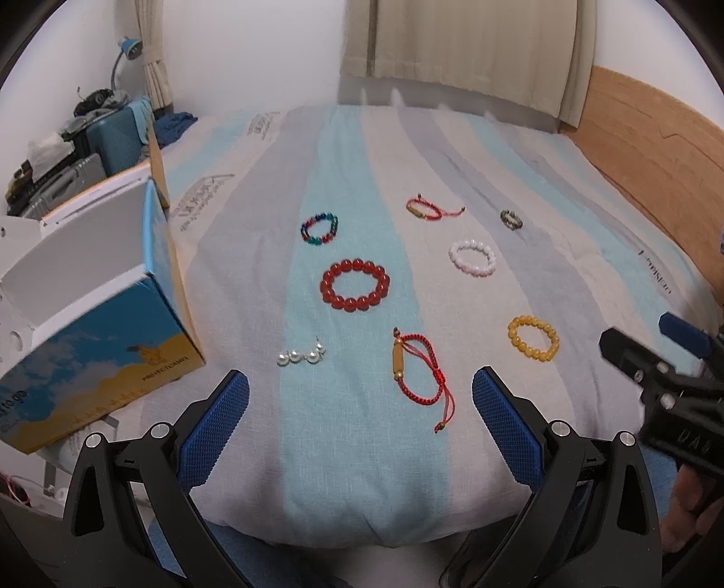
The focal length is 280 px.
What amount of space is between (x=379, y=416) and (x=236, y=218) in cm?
36.8

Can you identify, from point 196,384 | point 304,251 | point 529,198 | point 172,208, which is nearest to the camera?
point 196,384

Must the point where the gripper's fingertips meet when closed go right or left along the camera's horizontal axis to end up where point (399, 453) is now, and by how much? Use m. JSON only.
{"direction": "right", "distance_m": 0.032}

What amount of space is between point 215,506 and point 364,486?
124 millimetres

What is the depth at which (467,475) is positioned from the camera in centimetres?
18.0

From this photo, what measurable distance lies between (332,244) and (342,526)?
321mm

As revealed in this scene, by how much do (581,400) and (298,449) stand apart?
0.292 metres

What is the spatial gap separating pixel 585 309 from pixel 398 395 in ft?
1.007

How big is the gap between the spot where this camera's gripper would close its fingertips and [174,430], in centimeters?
8.8

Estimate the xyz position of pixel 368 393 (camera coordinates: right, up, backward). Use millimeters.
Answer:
(8, -83, -229)

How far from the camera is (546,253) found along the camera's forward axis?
38.1 cm

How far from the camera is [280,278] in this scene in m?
0.314

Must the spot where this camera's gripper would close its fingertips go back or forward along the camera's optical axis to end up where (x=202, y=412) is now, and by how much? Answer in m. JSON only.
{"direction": "back", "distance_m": 0.056}

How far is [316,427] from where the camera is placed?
0.677 feet

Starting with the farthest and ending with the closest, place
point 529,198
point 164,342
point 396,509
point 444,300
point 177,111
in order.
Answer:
point 177,111 → point 529,198 → point 444,300 → point 164,342 → point 396,509

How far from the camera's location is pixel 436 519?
157 millimetres

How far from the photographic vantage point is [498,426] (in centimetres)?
8.1

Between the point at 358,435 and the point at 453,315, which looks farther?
the point at 453,315

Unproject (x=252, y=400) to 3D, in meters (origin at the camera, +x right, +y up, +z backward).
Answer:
(-0.093, -0.090, -0.215)

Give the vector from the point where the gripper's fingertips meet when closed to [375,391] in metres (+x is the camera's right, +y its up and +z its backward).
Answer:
(0.014, -0.048, -0.100)

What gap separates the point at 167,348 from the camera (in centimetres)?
19.2

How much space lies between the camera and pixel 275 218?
40.8 centimetres

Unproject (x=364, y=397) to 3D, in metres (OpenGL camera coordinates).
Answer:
(0.004, -0.086, -0.227)

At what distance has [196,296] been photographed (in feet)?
0.948

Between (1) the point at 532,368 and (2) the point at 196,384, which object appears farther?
(1) the point at 532,368

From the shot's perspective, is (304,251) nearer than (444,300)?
No

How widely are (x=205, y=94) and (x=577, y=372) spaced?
61.15 inches
